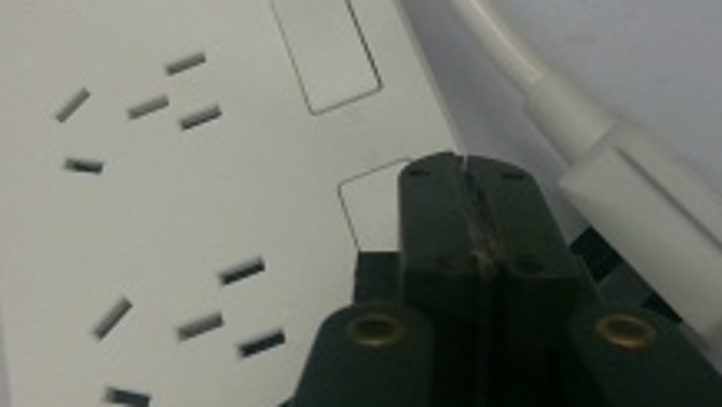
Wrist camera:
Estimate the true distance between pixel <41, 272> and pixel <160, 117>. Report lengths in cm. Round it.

about 3 cm

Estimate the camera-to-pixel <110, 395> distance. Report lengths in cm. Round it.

about 12 cm

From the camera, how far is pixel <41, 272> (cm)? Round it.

about 13 cm

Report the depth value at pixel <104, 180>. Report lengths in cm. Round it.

about 13 cm

